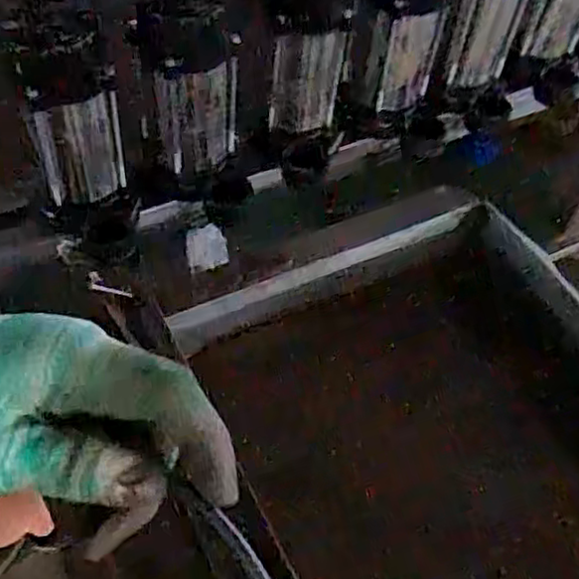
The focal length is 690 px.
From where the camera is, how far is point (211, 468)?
0.264 meters

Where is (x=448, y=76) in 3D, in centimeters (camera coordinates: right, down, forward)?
(20.8, -27.9, 90.0)

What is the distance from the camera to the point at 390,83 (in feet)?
2.763

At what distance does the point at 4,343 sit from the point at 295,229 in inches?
26.01

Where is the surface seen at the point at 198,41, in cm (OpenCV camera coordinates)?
(-9.1, -24.8, 67.3)

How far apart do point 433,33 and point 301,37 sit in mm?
187

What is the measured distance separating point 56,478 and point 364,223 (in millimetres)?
607

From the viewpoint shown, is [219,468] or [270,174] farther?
[270,174]

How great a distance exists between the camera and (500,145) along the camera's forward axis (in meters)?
1.041

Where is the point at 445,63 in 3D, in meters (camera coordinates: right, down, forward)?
(0.200, -0.291, 0.881)

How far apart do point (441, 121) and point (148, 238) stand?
1.452 feet

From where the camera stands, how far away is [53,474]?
0.251 m

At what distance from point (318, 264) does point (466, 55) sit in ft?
1.151

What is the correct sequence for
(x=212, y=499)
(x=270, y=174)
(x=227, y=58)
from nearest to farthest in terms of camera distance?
1. (x=212, y=499)
2. (x=227, y=58)
3. (x=270, y=174)

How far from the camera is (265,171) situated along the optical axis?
842mm

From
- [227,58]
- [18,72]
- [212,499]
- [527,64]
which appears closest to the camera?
[212,499]

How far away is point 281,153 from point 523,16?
0.367m

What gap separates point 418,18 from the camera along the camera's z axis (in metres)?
0.795

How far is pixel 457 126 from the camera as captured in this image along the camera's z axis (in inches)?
38.49

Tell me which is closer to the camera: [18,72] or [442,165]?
[18,72]

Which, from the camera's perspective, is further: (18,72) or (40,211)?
(40,211)

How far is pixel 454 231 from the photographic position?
84.9cm

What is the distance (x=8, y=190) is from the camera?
726 mm
